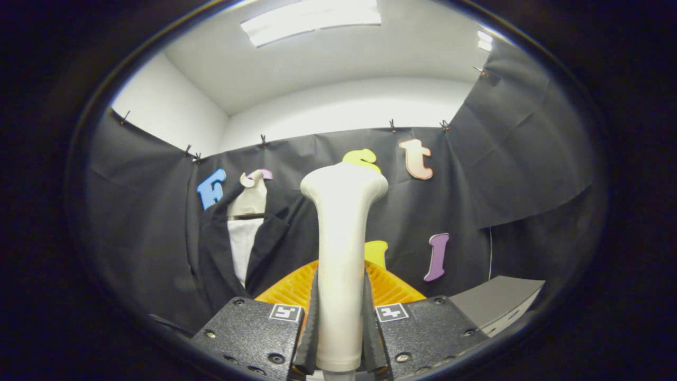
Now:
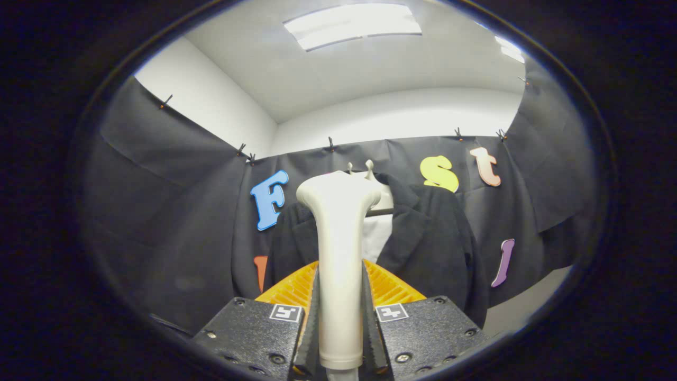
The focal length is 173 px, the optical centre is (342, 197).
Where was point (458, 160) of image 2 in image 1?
[386, 152]
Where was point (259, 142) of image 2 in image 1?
[207, 139]
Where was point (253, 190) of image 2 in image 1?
[198, 188]
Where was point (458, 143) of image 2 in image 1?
[390, 135]
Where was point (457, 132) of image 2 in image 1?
[391, 124]
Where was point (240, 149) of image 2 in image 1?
[186, 150]
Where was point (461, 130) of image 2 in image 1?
[395, 122]
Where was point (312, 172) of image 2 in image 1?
[247, 169]
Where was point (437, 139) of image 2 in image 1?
[366, 132]
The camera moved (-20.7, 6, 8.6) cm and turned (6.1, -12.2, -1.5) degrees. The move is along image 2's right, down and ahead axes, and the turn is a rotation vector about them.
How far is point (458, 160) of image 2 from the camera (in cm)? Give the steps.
Match in image 1: (386, 152)
Lens distortion: too large to triangulate
Depth ≈ 80.1 cm
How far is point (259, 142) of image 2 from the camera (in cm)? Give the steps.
Match in image 1: (207, 139)
Lens distortion: too large to triangulate
Depth ≈ 166.9 cm
